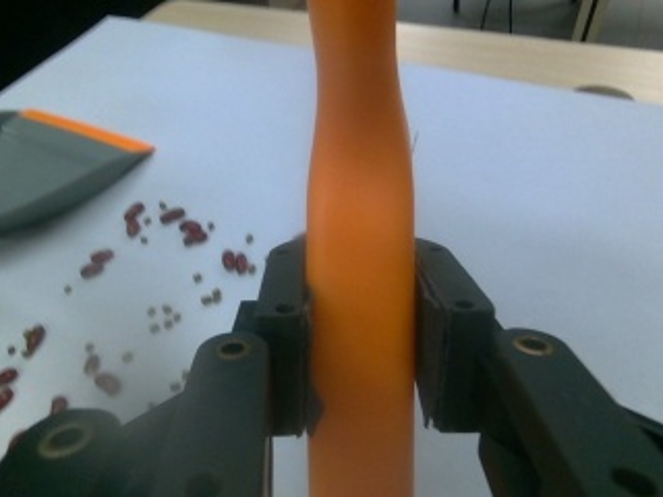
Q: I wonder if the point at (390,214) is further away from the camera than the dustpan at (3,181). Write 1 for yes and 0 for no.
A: 0
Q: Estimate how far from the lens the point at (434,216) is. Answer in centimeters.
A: 27.9 centimeters
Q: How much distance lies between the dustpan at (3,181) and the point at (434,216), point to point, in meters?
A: 0.349 meters
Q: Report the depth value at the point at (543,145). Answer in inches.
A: 11.9 inches
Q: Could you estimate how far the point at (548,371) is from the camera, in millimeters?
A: 64 millimeters
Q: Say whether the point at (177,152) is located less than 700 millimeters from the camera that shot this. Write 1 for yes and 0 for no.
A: 1
